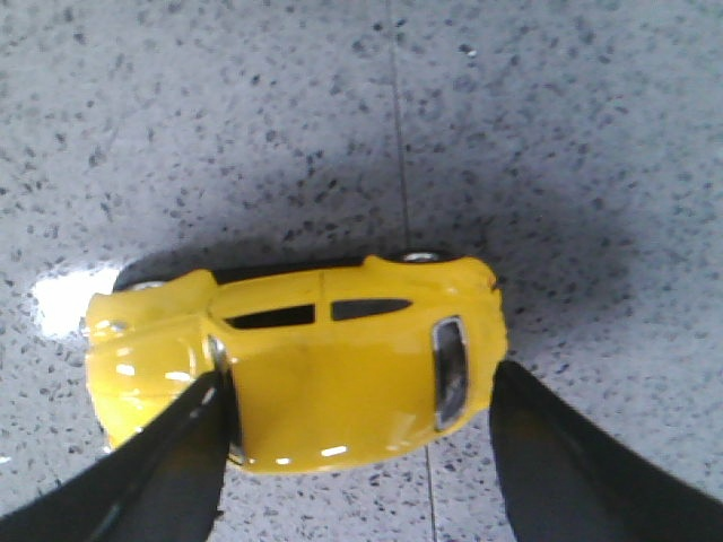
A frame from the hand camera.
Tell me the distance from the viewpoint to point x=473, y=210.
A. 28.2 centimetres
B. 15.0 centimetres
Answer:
B
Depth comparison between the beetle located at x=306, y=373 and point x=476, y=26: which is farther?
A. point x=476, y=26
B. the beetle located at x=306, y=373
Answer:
A
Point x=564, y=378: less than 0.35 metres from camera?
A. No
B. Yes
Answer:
B
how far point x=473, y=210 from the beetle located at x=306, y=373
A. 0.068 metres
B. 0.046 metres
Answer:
A
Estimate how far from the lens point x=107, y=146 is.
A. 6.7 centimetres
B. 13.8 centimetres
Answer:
B
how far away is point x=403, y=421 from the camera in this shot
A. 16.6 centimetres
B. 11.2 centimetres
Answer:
B
